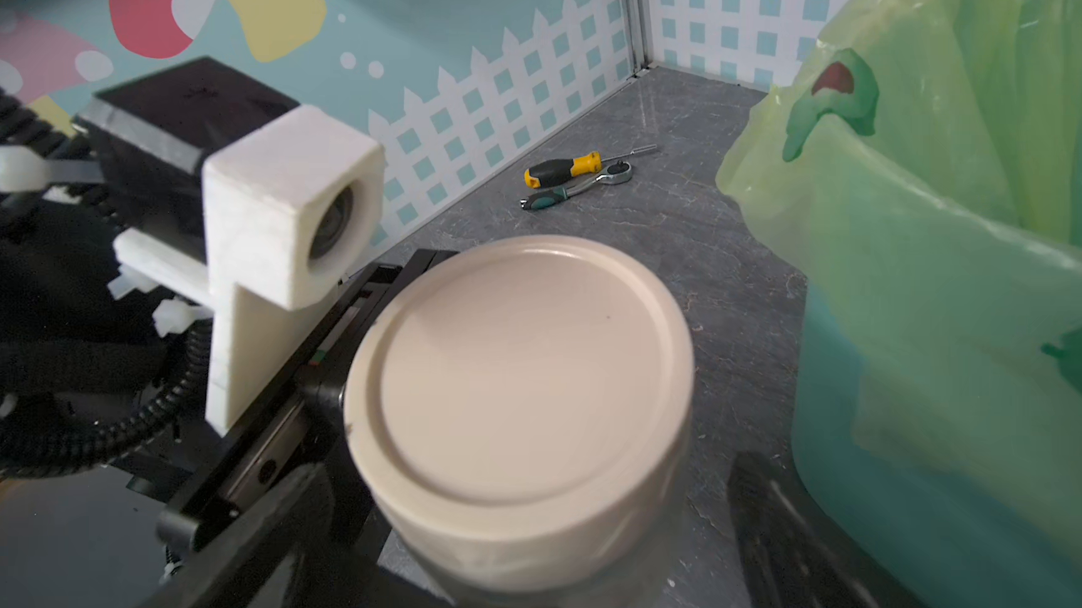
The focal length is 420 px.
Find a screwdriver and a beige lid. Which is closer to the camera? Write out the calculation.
Screwdriver: at (552, 172), depth ≈ 58.7 cm
Beige lid: at (519, 389), depth ≈ 9.0 cm
Compare the depths: 9.0 < 58.7
Answer: beige lid
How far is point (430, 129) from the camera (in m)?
0.667
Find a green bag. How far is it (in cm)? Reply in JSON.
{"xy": [957, 172], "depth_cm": 15.1}
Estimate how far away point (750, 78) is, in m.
0.644
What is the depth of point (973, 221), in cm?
9.5
